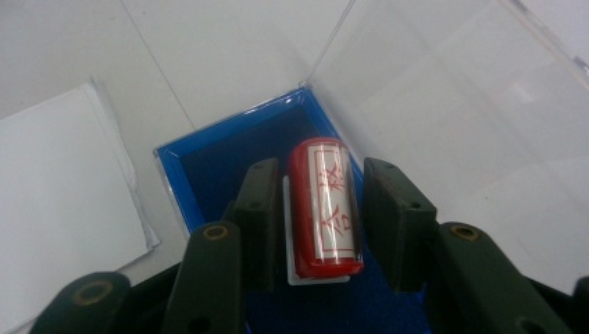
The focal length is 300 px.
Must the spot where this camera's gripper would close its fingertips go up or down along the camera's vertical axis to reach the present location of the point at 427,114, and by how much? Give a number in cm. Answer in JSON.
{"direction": "up", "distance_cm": 3.6}

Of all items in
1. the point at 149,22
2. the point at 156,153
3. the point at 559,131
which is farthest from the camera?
the point at 149,22

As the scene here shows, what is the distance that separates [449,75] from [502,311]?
0.169 m

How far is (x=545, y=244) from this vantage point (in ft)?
0.492

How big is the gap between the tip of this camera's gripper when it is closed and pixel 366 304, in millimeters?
55

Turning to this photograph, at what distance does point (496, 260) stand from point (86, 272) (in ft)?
0.520

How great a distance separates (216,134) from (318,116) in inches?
2.04

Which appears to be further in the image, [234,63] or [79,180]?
[234,63]

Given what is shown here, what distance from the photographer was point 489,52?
193 mm

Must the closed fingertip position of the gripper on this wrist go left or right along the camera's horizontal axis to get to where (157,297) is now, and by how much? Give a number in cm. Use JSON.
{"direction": "left", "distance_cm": 3.8}

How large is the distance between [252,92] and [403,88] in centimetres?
9.0

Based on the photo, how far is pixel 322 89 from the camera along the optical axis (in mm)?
178

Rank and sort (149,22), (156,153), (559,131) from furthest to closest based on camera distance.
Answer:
(149,22), (559,131), (156,153)

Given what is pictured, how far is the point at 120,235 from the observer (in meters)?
0.144

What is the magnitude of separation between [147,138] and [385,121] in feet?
0.434

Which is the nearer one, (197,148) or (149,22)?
(197,148)

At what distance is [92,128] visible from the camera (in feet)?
0.536

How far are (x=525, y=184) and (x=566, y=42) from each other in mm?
113

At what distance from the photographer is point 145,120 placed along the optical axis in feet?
0.552

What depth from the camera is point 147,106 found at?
0.562ft

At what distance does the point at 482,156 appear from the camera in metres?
0.166

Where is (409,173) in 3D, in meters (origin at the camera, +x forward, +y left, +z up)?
(0.161, -0.062, -0.004)

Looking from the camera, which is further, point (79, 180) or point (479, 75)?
point (479, 75)

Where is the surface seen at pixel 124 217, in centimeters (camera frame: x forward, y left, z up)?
(14.7, 8.3, -2.5)

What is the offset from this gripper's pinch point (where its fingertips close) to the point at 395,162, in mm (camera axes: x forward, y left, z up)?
(51, -46, 9)

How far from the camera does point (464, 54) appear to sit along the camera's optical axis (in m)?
0.191

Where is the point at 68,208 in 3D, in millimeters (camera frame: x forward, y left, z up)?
(148, 111, -20)
